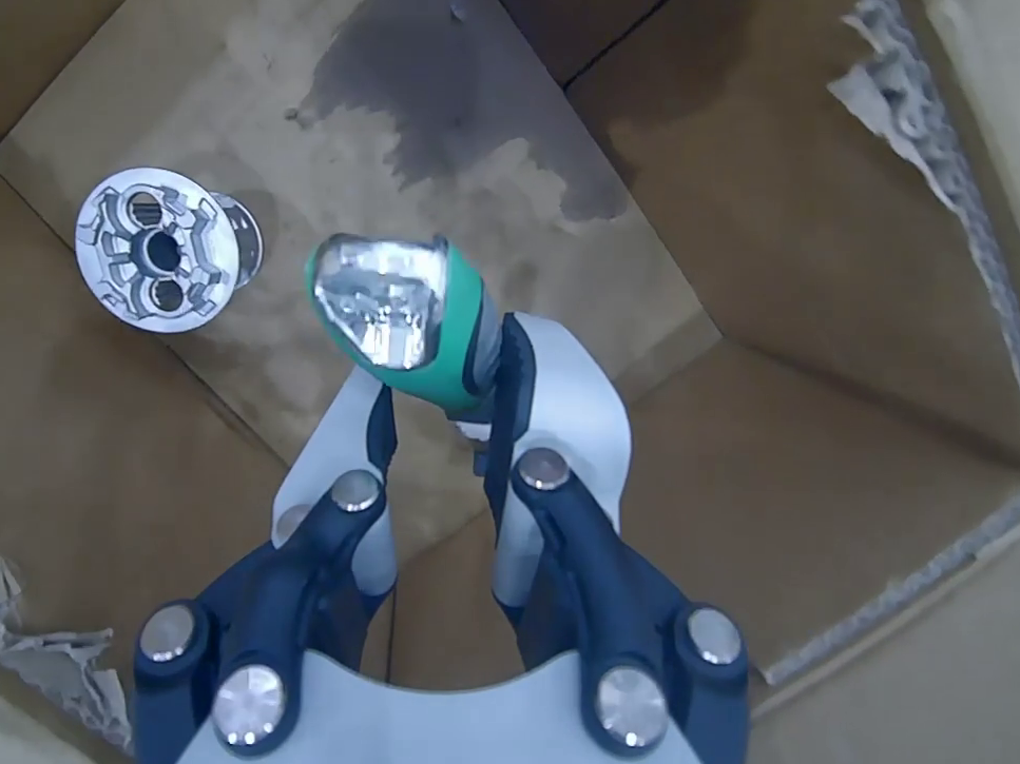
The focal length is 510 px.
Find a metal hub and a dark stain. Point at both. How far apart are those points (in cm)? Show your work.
Metal hub: pixel (162, 248), depth ~ 18.4 cm
Dark stain: pixel (406, 55), depth ~ 21.7 cm
Offset in the image plane ~ 12.3 cm
Depth offset = 21.7 - 18.4 = 3.3 cm
Distance = sqrt(offset in the image plane**2 + depth offset**2) = sqrt(12.3**2 + 3.3**2) = 12.7 cm
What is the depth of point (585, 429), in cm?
8.5
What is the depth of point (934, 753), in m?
0.099
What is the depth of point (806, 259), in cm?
15.0
